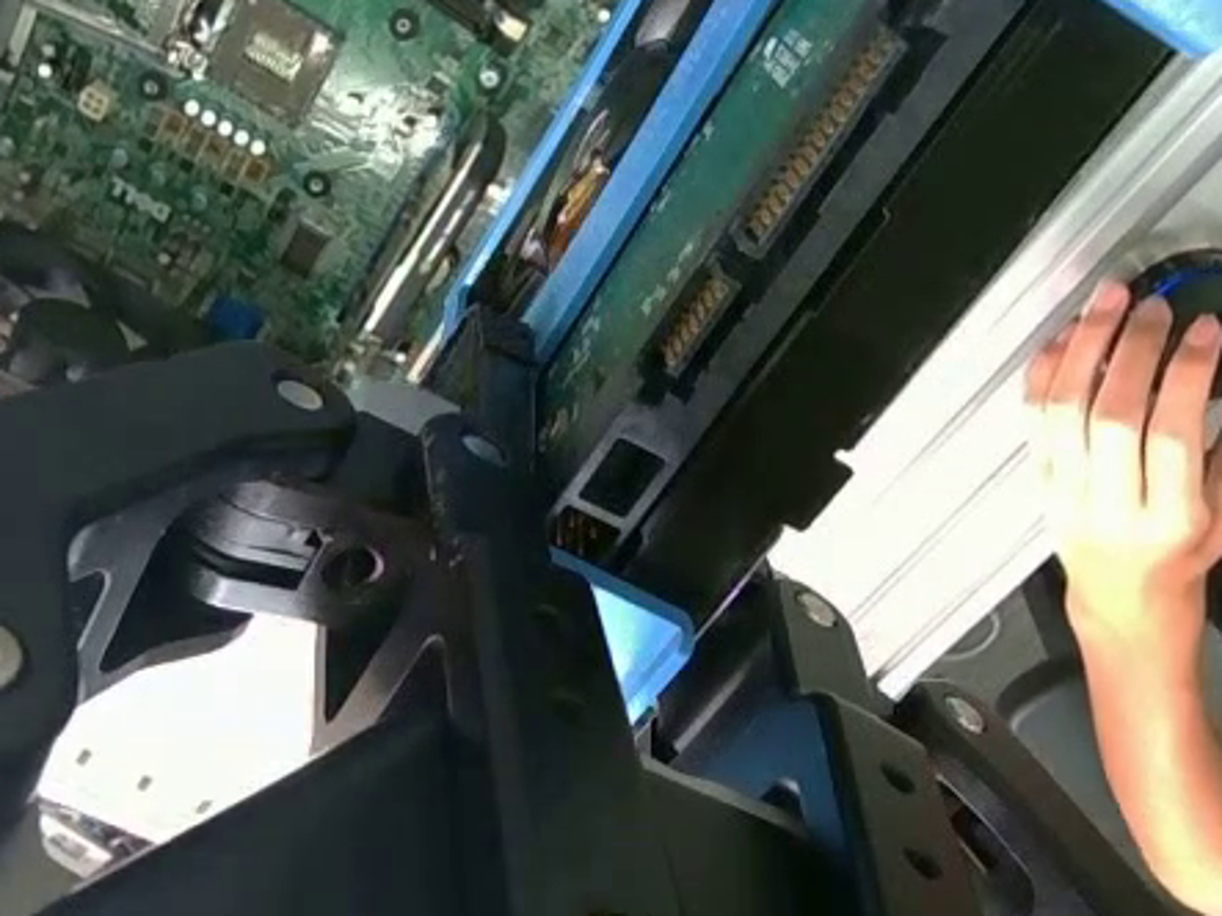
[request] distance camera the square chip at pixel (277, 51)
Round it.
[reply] 43 centimeters
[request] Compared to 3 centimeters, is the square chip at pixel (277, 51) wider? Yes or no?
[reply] yes
